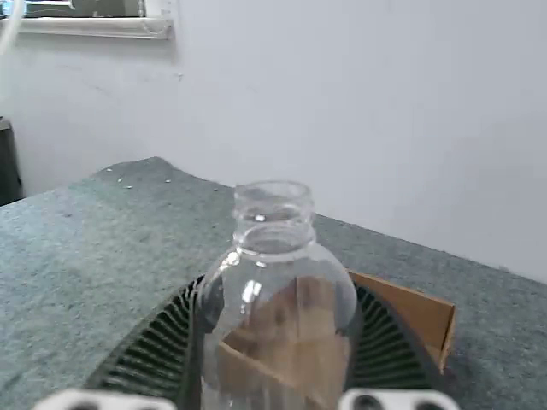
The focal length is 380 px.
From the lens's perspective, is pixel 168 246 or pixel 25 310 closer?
pixel 25 310

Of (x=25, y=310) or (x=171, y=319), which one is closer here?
(x=171, y=319)

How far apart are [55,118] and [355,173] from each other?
0.86 m

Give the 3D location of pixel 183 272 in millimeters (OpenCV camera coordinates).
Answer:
(-123, 84, 483)

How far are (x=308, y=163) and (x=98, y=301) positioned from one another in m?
0.35

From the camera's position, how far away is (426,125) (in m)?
0.48

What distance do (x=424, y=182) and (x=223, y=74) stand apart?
365mm

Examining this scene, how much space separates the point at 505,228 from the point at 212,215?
0.42 metres

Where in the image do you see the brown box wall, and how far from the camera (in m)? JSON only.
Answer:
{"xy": [411, 311], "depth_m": 0.382}

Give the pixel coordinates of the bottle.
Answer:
(274, 283)

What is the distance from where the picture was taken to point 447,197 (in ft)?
1.65

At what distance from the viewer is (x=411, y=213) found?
543mm

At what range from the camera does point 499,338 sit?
1.263 ft

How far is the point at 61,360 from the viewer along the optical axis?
357 mm

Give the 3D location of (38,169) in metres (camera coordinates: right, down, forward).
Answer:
(-0.765, -0.113, 1.214)

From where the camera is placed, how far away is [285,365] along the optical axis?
0.10 m

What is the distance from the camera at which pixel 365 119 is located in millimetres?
528

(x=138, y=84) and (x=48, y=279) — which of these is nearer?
(x=48, y=279)

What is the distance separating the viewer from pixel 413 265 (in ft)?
1.64
